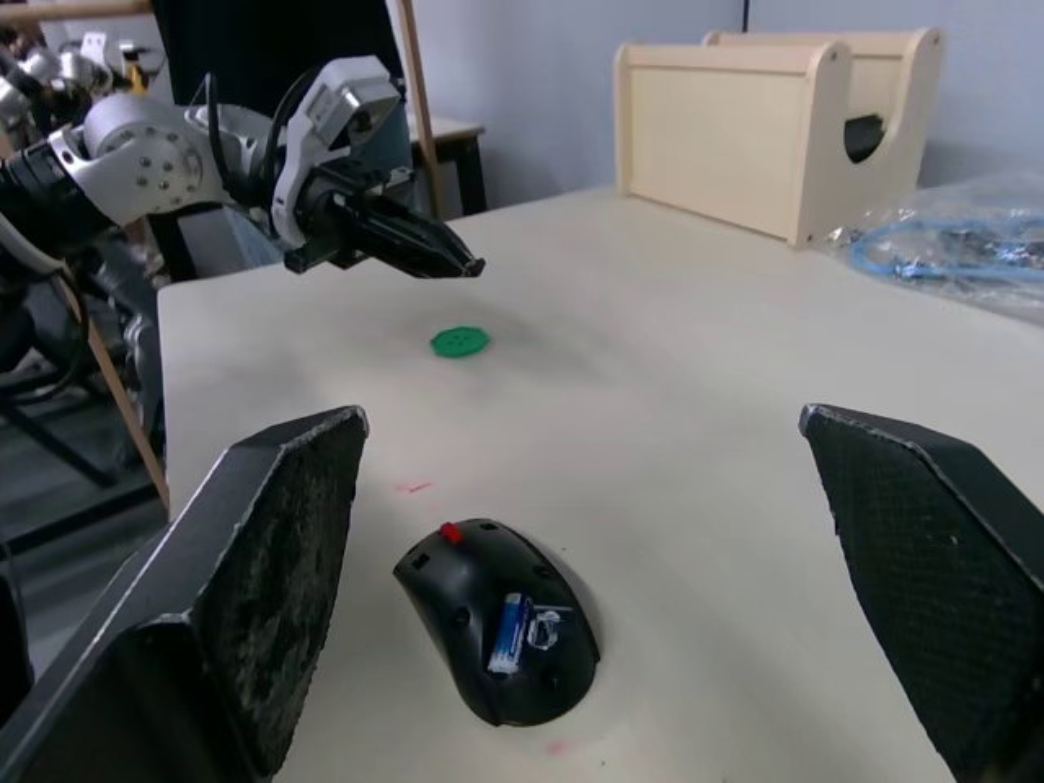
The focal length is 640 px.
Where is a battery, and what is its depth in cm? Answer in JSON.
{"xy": [511, 633], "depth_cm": 24.6}
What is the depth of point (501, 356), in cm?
50.0
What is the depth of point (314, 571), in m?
0.079
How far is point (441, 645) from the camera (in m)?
0.262
